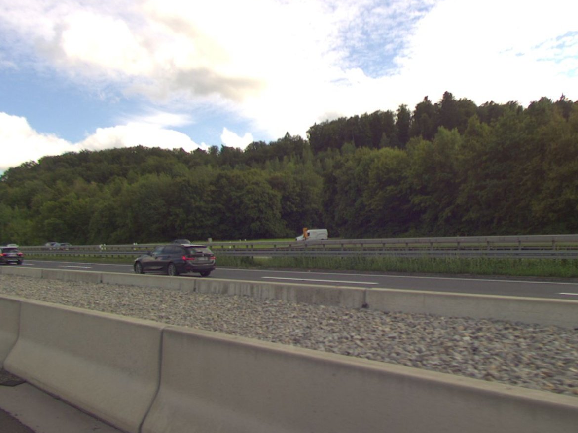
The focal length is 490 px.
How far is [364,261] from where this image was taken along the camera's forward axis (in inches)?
958

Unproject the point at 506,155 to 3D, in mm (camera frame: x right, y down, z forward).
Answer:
(19340, -5248, 42250)

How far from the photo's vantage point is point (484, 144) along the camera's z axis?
143ft

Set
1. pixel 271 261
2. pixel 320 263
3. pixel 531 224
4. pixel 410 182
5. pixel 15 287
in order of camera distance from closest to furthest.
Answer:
pixel 15 287 → pixel 320 263 → pixel 271 261 → pixel 531 224 → pixel 410 182

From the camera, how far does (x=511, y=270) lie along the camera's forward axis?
18.3 metres

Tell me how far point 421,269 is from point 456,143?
3477cm

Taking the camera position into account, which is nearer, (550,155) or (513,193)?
(550,155)

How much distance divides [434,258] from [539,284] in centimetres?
609

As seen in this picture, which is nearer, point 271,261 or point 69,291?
point 69,291

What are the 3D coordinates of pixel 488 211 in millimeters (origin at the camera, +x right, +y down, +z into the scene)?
(18594, -528, 44208)

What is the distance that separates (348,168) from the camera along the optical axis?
65810mm

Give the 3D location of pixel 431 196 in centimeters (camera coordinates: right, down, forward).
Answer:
(1564, -208, 5250)

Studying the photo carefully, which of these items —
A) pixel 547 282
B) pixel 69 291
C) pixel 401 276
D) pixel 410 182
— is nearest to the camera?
pixel 69 291

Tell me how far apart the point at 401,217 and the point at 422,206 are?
6.81 metres

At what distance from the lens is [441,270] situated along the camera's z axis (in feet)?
66.6

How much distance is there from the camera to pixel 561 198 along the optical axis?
35.3 meters

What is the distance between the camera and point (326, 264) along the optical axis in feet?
83.7

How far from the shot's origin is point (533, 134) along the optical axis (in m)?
40.4

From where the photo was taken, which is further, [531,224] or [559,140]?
[531,224]

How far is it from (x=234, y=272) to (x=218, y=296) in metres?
12.4

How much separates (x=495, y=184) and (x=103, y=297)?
128ft

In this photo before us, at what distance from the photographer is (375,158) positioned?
6250 cm

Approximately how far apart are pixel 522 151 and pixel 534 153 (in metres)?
2.41
